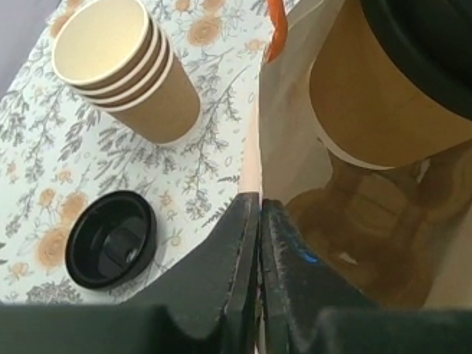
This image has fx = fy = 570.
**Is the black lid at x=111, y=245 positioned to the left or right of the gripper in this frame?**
Left.

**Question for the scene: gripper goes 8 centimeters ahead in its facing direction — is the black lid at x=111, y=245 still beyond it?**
Yes.

